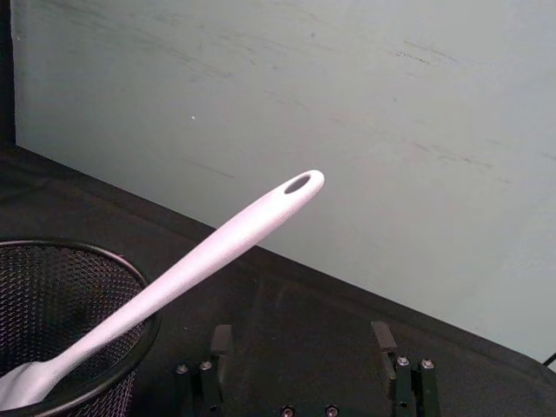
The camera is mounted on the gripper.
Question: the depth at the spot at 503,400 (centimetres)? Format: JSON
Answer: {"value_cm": 32.3}

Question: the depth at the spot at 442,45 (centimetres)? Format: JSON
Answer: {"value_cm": 55.1}

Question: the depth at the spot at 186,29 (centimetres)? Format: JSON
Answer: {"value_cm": 63.0}

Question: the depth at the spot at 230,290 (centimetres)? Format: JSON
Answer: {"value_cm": 33.9}

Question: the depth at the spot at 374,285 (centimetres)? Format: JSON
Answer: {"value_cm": 73.6}

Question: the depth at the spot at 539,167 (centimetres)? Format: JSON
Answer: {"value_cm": 58.5}

